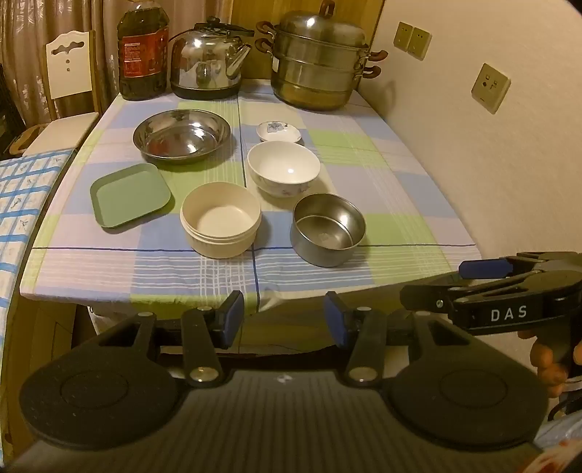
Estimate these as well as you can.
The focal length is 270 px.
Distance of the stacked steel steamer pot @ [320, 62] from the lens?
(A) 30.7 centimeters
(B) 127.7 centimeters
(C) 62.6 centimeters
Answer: (C) 62.6 centimeters
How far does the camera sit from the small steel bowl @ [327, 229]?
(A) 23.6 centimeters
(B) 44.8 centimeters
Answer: (B) 44.8 centimeters
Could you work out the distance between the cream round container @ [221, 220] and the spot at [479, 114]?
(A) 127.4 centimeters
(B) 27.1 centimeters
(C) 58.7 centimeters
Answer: (C) 58.7 centimeters
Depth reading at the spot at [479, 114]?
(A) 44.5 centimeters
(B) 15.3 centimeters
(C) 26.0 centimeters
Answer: (A) 44.5 centimeters
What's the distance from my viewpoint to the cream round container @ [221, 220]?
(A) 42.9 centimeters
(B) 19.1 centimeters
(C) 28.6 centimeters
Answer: (A) 42.9 centimeters
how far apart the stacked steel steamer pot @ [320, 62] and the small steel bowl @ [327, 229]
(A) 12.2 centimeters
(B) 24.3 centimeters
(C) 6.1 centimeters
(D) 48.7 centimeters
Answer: (D) 48.7 centimeters
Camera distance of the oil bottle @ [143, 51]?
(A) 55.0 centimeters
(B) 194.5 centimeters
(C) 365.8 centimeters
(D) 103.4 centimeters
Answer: (A) 55.0 centimeters
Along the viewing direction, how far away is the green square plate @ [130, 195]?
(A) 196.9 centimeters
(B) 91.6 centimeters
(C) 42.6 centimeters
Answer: (C) 42.6 centimeters
